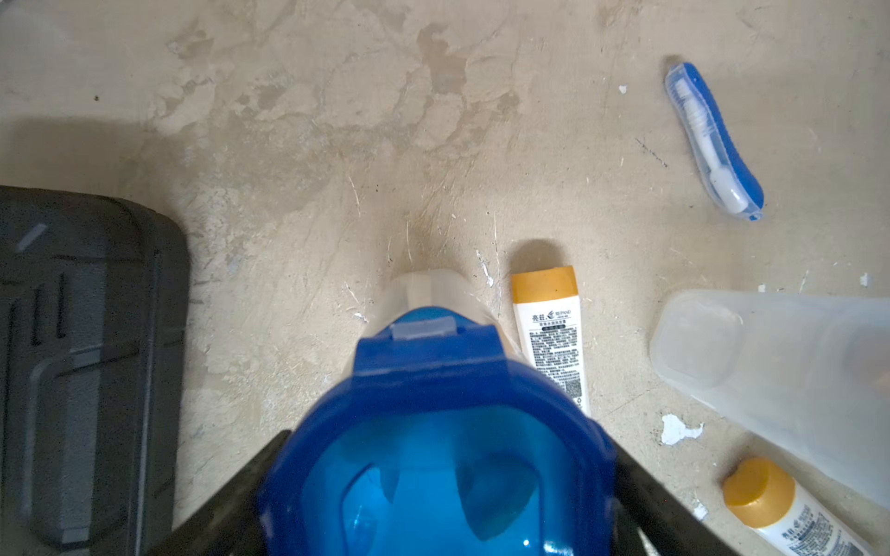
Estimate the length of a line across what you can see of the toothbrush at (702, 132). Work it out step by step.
Actual span ≈ 9.3 cm
Endpoints: (678, 79), (738, 212)
Apparent span = √((738 − 678)² + (212 − 79)²) = 146 px
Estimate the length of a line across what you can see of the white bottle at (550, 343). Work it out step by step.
Actual span ≈ 3.8 cm
Endpoints: (521, 346), (581, 340)
Apparent span = √((581 − 521)² + (346 − 340)²) = 60 px
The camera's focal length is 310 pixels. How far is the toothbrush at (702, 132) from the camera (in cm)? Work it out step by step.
Distance = focal length × actual span / apparent span = 310 × 9.3 / 146 = 19.7 cm
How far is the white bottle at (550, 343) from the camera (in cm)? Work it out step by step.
Distance = focal length × actual span / apparent span = 310 × 3.8 / 60 = 19.6 cm
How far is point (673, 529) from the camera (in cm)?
6.2
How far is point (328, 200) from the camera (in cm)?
22.2
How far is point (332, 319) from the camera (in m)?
0.223
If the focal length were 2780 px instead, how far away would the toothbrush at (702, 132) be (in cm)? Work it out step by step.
Distance = focal length × actual span / apparent span = 2780 × 9.3 / 146 = 177.1 cm
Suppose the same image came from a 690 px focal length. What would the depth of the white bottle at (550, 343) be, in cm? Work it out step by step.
Distance = focal length × actual span / apparent span = 690 × 3.8 / 60 = 43.7 cm
